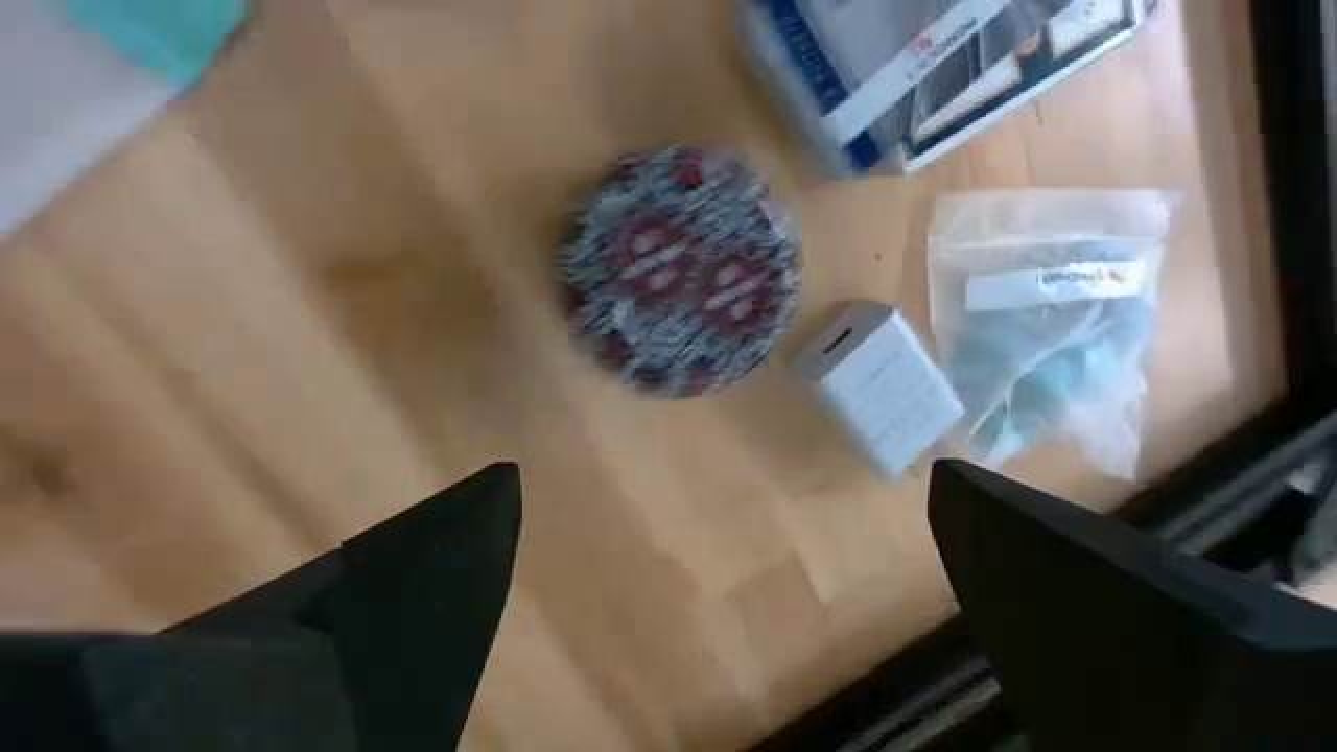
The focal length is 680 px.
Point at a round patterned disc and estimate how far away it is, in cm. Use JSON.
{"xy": [679, 253], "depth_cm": 16.2}
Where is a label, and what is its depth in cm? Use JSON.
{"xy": [1093, 280], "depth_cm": 23.4}
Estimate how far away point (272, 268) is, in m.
0.168
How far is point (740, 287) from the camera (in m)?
0.164
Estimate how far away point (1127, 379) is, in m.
0.255
